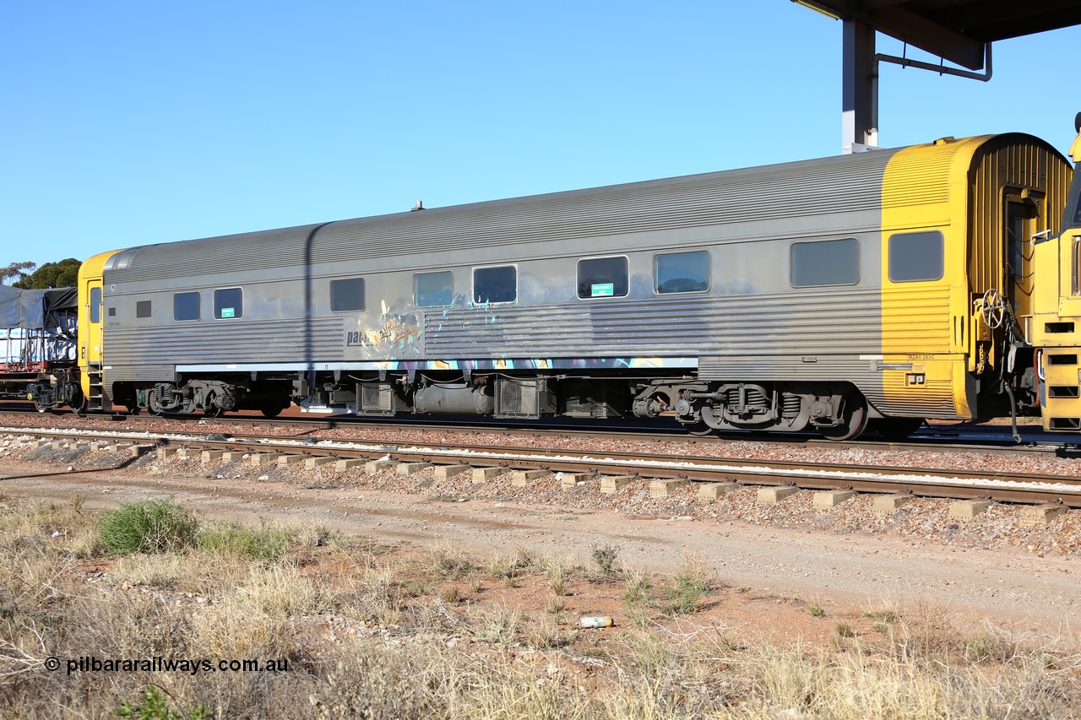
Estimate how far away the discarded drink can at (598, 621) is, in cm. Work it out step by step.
Edge pixels: (579, 622), (613, 621)
Real size ~ 20.6 cm
Size in the image = sqrt((613 - 579)**2 + (622 - 621)**2) = 34 px
Focal length ~ 1020 px
Distance from the camera = focal length * real size / size in the image = 1020 * 20.6 / 34 = 618.0 cm
